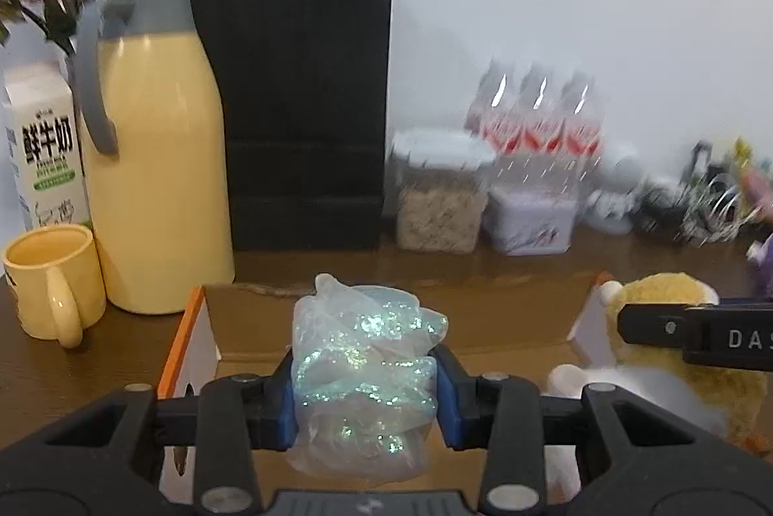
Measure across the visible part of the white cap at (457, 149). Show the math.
Actual span ≈ 11.7 cm
Edges: (392, 144), (495, 153)
Apparent span = √((495 - 392)² + (153 - 144)²) = 103 px
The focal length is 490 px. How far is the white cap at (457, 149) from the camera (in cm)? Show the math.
Distance = focal length × actual span / apparent span = 490 × 11.7 / 103 = 55.7 cm
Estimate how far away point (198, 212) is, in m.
0.42
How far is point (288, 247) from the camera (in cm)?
56.7
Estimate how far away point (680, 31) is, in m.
0.62
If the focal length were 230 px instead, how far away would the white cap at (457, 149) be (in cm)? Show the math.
Distance = focal length × actual span / apparent span = 230 × 11.7 / 103 = 26.1 cm
